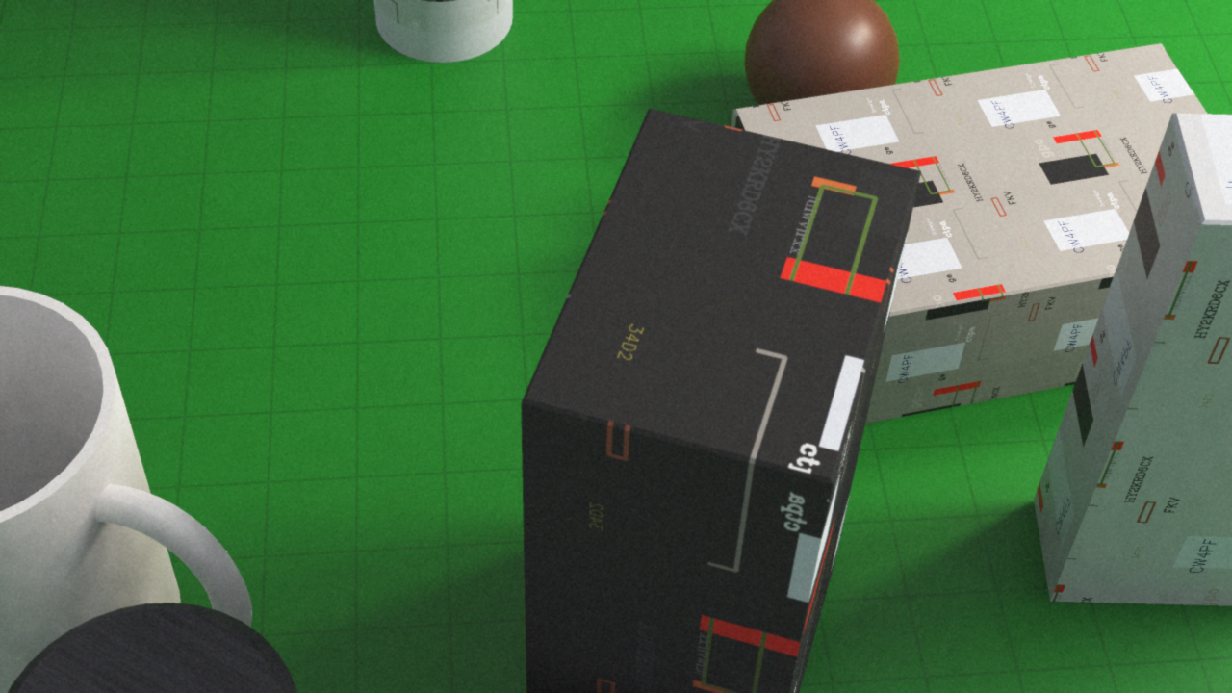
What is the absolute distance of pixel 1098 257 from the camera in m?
0.571

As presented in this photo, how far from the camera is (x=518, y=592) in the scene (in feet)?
1.809

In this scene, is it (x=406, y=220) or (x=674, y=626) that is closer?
(x=674, y=626)

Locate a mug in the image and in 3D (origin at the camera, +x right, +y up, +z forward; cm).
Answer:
[89, 503], at (-13.2, -4.0, 45.6)

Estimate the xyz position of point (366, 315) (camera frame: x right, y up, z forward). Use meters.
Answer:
(-0.085, 0.011, 0.620)

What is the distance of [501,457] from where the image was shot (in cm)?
58.3

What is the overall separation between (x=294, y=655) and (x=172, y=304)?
14.7 cm

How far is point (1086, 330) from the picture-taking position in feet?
1.922

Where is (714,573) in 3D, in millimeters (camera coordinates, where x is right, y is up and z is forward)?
(22, -51, 408)

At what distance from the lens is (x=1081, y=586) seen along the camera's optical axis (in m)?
0.547

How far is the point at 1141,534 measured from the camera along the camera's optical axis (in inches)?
20.68

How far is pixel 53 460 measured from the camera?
53.8cm

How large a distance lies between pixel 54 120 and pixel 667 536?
14.72 inches

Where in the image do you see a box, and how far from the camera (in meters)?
[705, 412], 0.380 meters

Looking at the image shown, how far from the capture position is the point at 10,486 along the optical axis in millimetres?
545

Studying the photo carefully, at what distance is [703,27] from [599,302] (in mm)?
345

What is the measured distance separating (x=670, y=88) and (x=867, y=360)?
1.065ft

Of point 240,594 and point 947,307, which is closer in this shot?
point 240,594
